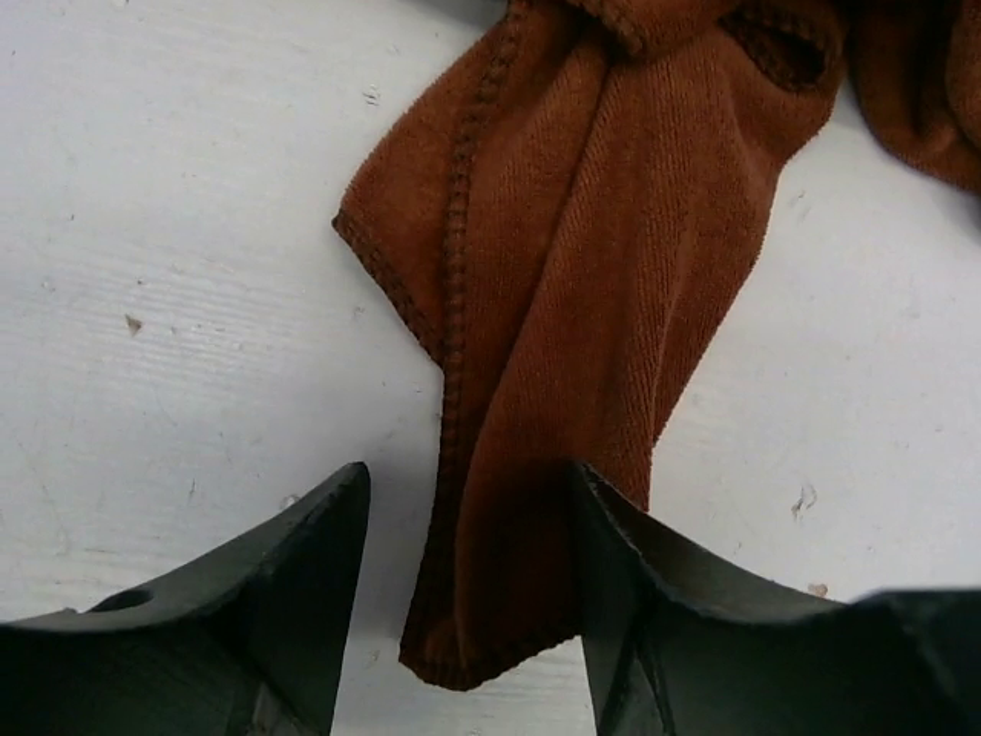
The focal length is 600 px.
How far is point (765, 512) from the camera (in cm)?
16.7
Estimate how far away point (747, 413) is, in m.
0.166
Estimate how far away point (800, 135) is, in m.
0.155
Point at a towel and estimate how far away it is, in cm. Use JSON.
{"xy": [560, 215], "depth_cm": 13.7}
